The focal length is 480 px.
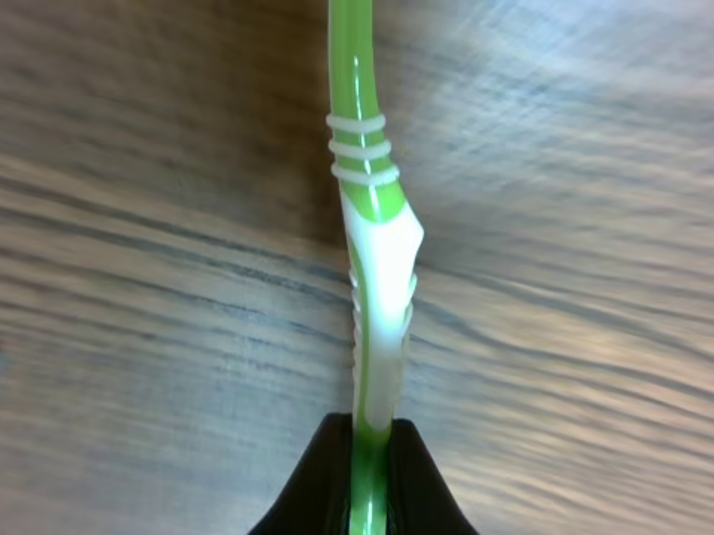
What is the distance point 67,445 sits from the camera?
0.12m

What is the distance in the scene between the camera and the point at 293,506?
0.06m

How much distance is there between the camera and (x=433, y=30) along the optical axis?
0.08 metres

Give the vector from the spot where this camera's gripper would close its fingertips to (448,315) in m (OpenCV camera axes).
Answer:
(0.019, -0.024, 0.010)

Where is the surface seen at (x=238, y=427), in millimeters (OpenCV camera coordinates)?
(-29, 39, 119)

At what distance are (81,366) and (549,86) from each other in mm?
115

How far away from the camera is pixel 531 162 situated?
0.295 ft

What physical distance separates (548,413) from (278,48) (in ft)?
0.33

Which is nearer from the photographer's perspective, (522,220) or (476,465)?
(522,220)

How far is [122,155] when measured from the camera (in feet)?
0.29

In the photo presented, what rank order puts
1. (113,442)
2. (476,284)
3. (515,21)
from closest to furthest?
(515,21) < (476,284) < (113,442)

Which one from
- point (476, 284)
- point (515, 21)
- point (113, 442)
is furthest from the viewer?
point (113, 442)

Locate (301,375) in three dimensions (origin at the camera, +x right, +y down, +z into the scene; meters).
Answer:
(-0.013, 0.025, 0.112)

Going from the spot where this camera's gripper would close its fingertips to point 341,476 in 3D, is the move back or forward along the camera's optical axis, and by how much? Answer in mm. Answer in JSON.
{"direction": "back", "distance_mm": 26}

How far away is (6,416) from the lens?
0.389 ft

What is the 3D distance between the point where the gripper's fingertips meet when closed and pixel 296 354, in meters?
0.03

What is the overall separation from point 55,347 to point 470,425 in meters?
0.10

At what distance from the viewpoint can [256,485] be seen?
0.421 feet

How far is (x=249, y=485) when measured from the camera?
5.06 inches

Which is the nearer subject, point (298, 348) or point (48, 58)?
point (48, 58)

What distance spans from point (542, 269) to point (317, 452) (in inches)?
2.29

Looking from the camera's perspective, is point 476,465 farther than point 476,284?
Yes

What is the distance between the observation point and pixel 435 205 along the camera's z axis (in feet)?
0.31

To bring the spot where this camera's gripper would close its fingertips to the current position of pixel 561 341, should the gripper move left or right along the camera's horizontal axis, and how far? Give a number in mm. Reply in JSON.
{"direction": "right", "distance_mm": 45}

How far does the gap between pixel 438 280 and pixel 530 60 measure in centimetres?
4.4

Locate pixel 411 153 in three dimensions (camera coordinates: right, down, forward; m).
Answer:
(0.010, -0.021, 0.089)

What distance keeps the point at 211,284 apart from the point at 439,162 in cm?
5.3
